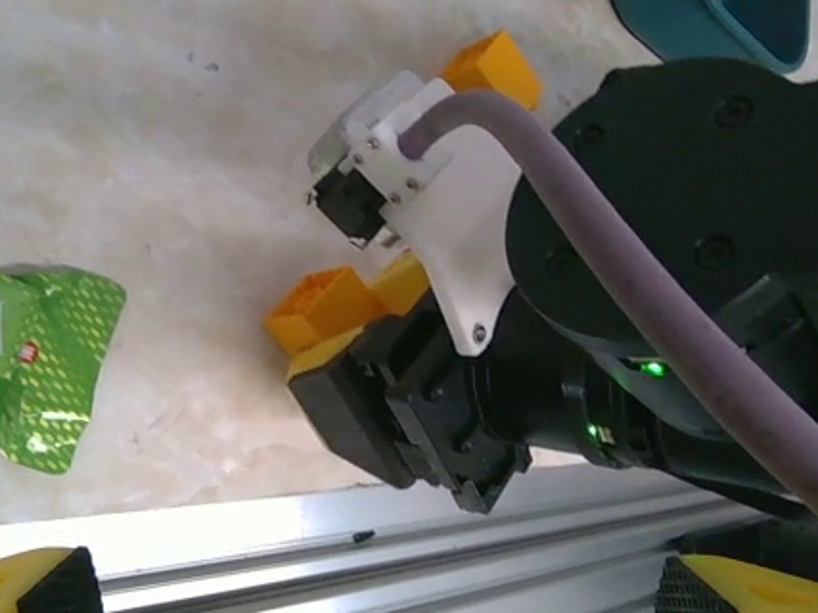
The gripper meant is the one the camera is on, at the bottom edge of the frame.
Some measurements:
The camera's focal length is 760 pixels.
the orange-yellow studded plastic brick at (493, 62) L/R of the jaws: Right.
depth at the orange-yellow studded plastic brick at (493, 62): 14.5 in.
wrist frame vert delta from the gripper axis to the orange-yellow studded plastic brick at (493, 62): 0.8 in up.
